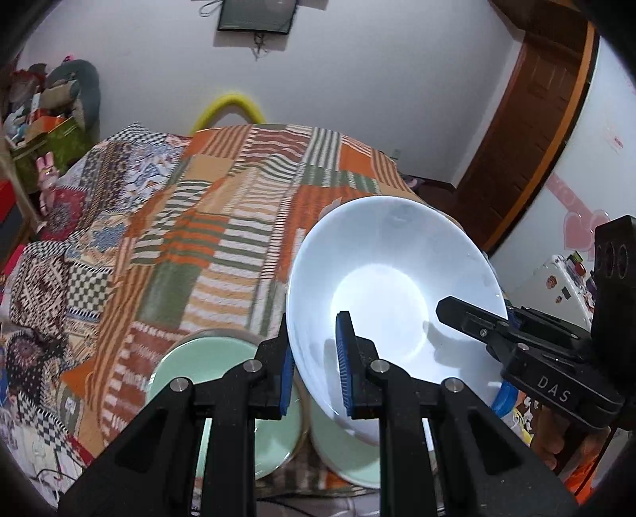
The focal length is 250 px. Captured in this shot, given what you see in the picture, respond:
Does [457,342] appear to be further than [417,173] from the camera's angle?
No

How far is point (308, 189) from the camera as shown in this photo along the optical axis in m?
0.528

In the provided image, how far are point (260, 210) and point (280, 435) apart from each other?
356 millimetres

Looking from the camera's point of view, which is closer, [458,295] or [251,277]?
[458,295]

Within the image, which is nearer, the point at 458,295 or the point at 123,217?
the point at 458,295

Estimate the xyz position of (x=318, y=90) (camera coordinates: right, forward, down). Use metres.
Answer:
(-0.004, 1.282, -1.045)

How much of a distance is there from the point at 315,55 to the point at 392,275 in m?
1.524

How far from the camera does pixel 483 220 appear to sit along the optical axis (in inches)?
72.51

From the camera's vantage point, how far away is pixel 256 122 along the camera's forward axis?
1327 mm

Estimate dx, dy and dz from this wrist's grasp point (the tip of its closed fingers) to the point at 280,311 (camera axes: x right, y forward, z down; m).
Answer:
(-0.049, 0.178, 0.036)

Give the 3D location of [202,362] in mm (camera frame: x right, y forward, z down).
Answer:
(-115, 205, 103)

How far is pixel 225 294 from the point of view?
0.313 meters

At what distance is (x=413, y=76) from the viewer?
129.3cm

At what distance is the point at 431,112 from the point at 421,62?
0.456 meters

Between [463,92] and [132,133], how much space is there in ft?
7.390

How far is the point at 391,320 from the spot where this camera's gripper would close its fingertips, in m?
0.054

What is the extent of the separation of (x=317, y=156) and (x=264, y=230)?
380 mm

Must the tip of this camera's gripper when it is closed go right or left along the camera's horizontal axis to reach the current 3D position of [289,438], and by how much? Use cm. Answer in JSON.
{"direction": "left", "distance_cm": 2.7}

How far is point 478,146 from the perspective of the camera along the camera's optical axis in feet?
5.878

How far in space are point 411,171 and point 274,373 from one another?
89.35 inches

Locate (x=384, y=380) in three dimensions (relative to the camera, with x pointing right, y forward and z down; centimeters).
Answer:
(2.1, 6.9, 3.9)

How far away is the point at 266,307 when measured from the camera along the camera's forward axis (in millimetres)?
308

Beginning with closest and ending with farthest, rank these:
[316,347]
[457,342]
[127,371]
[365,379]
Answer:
[365,379] < [316,347] < [457,342] < [127,371]

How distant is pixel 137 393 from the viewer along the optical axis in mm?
194

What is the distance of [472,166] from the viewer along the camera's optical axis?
190.5cm

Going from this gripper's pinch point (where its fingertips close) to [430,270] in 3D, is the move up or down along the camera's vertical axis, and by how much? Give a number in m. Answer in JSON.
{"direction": "up", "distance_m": 0.025}

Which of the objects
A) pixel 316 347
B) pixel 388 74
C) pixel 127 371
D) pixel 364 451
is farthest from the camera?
pixel 388 74
